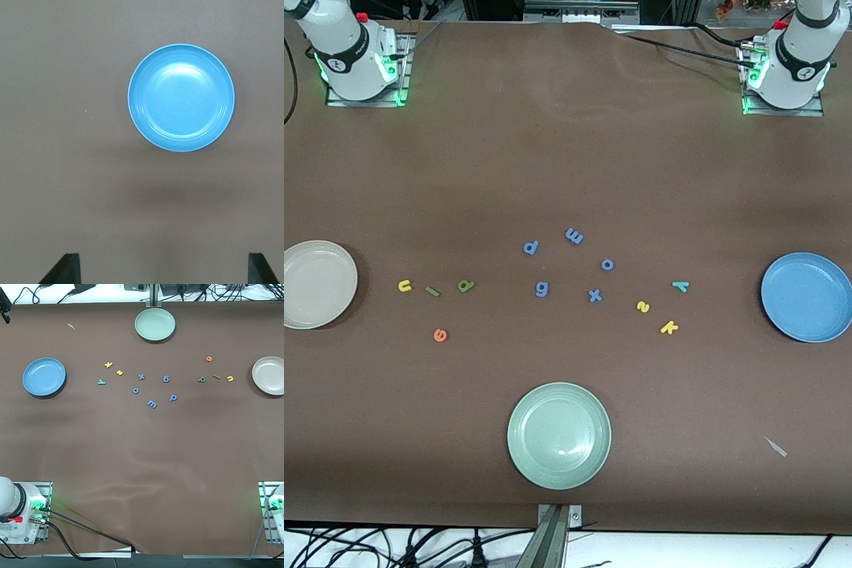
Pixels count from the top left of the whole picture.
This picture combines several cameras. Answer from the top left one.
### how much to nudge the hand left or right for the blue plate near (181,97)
0.6 cm right

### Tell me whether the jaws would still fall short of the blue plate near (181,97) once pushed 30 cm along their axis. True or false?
true

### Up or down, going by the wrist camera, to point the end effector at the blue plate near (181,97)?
up

